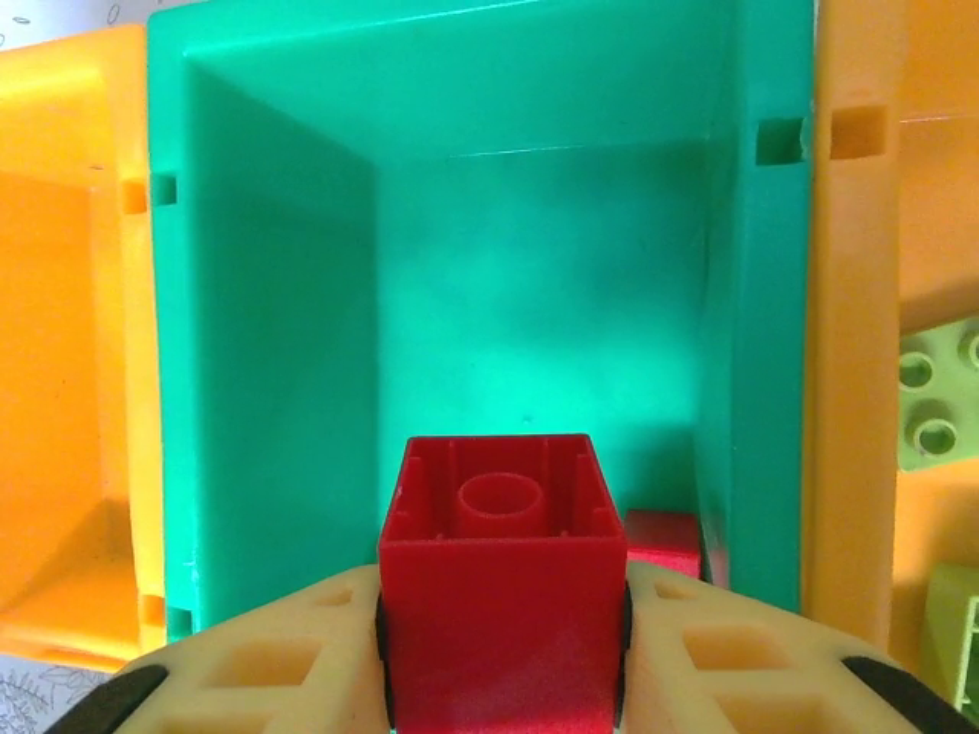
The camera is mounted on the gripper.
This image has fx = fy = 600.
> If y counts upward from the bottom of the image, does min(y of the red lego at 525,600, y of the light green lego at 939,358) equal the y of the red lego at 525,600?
yes
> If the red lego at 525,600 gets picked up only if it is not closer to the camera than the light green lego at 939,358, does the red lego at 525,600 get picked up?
no
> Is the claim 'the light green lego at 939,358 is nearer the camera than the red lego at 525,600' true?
no
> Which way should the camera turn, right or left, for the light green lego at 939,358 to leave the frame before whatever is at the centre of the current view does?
left
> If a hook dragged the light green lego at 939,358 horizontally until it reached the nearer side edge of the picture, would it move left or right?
right
